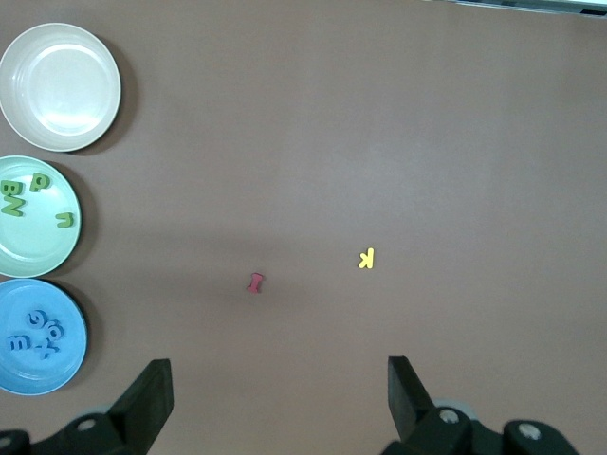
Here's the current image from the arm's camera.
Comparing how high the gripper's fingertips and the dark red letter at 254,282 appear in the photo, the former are lower.
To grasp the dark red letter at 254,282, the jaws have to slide left.
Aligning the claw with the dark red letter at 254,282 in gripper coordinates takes 7cm to the left and 8cm down.
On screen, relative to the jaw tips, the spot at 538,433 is lower.
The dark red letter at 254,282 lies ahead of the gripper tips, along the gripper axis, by 44cm.
